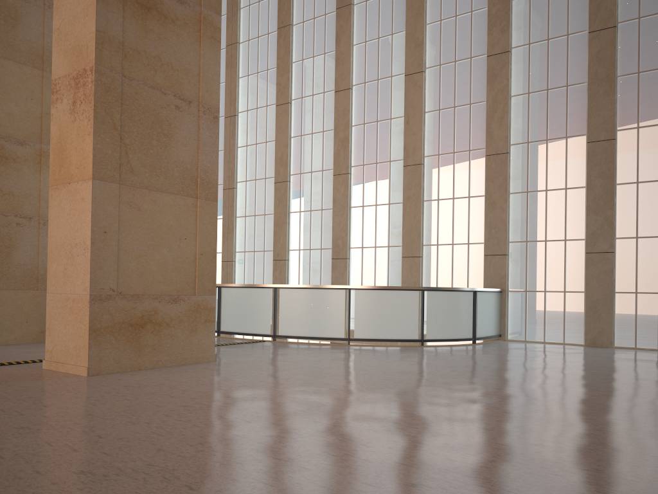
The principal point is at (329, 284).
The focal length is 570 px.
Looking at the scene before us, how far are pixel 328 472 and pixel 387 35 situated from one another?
21.1 metres

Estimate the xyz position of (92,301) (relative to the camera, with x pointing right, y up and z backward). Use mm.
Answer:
(-4242, -305, -10187)

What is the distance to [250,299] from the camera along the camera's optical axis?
710 inches

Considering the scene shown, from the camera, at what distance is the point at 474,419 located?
722cm

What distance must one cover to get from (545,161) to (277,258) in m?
12.0

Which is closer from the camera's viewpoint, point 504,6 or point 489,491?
point 489,491

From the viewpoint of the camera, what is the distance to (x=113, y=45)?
1049cm

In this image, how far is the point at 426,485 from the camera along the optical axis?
4689 millimetres

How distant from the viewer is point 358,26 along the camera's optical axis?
2342cm

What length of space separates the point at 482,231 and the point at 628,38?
24.0ft

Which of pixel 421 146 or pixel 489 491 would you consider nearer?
pixel 489 491

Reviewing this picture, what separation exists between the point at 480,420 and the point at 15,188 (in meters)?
14.1

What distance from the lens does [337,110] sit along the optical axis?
2377 cm

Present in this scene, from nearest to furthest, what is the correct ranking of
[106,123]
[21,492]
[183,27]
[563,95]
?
[21,492], [106,123], [183,27], [563,95]

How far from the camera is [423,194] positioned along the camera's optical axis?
2151 centimetres

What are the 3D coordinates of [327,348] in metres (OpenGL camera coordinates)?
(-0.04, -1.78, -15.85)

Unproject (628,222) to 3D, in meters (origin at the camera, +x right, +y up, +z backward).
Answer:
(9.18, 1.90, -17.45)

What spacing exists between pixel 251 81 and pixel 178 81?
16118mm

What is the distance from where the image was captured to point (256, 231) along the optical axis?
87.1ft

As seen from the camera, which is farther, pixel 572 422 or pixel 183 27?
pixel 183 27

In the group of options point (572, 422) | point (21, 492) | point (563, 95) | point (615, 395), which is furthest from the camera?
point (563, 95)

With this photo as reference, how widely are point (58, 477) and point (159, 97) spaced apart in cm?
859

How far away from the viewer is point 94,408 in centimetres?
748
